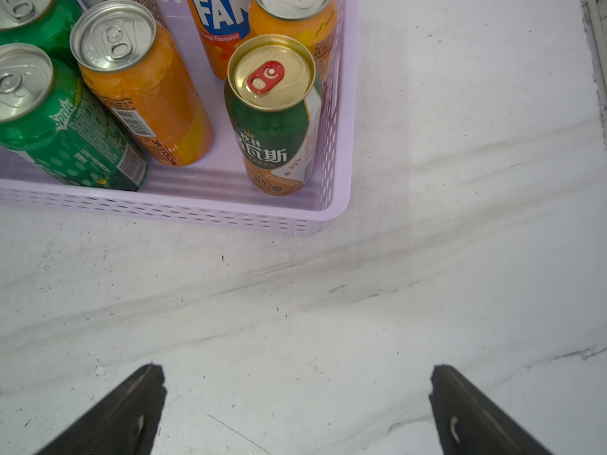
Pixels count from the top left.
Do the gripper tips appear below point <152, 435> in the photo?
No.
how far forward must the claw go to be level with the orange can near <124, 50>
The orange can near <124, 50> is 13.8 cm ahead.
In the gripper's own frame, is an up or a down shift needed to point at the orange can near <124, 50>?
Move up.
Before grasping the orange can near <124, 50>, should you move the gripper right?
No
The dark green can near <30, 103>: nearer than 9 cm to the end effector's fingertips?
No
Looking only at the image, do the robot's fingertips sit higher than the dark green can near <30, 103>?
No.
